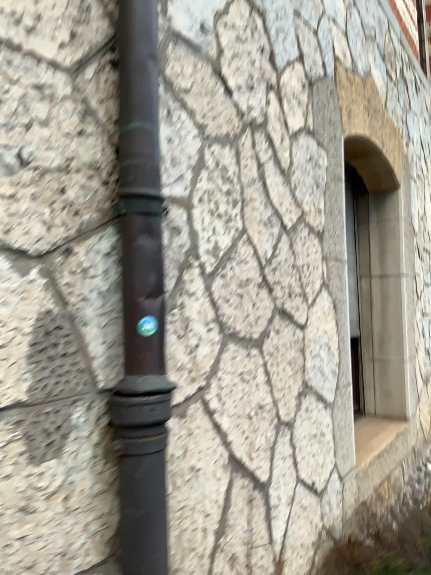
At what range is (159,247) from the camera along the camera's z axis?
1.14 metres

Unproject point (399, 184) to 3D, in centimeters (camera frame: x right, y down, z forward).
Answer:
(142, -75, 369)

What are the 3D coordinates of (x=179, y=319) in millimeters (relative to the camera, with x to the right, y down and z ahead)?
(-102, 110, 1395)

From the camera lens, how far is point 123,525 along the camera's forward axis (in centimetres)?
108

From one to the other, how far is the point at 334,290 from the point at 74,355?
1723mm

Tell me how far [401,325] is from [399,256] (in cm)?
54

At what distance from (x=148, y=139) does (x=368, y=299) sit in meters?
3.13

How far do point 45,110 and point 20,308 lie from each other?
1.40 ft

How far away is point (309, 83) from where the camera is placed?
2.37 meters

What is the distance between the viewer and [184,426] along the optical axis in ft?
4.53

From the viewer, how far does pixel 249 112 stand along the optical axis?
1.82 m

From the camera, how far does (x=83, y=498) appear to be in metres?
1.07

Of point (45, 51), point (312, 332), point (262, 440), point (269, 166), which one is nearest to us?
point (45, 51)

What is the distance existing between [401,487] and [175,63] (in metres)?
2.47

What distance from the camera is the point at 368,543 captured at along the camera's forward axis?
196 cm

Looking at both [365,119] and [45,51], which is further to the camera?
[365,119]

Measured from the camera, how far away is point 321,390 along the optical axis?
226 centimetres

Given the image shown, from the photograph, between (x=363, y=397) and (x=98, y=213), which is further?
(x=363, y=397)

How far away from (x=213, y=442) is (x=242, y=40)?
1.45 m

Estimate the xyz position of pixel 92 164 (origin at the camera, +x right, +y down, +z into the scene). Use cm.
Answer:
(-29, -28, 113)

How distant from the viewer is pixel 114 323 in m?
1.15

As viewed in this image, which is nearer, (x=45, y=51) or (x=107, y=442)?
(x=45, y=51)

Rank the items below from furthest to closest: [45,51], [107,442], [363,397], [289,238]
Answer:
[363,397]
[289,238]
[107,442]
[45,51]
